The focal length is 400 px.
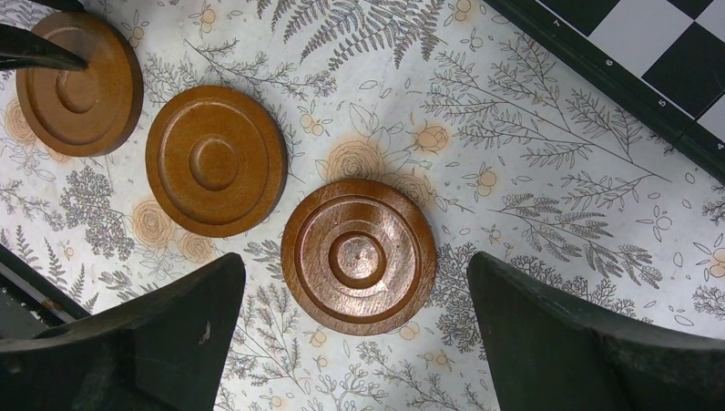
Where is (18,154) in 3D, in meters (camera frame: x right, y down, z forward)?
(-0.297, -0.044, 0.334)

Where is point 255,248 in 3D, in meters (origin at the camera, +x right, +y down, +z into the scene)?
(-0.081, 0.032, 0.297)

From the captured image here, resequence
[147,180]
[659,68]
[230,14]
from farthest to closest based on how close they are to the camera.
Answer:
1. [147,180]
2. [230,14]
3. [659,68]

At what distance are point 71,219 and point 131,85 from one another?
133mm

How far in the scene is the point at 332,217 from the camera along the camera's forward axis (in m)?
0.271

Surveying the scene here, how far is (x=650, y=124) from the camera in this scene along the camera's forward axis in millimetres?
215

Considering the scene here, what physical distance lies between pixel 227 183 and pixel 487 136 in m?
0.185

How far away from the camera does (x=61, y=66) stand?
0.283 metres

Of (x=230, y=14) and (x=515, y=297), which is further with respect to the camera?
(x=230, y=14)

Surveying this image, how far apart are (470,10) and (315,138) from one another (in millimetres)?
129

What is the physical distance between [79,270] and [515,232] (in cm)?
35.6

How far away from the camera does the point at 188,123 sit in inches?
11.20

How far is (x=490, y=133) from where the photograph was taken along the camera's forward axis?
25.3 centimetres

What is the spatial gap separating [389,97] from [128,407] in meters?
0.228

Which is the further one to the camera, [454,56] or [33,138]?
[33,138]

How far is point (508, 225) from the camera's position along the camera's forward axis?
0.842 feet

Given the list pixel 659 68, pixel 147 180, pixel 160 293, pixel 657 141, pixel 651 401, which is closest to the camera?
pixel 651 401

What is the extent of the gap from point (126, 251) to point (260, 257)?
122 mm

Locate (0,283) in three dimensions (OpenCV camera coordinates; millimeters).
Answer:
(-334, 72, 354)

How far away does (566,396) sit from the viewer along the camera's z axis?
0.079 meters

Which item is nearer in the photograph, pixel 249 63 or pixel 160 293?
pixel 160 293

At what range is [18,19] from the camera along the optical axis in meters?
0.317

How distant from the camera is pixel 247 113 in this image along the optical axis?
0.273 m
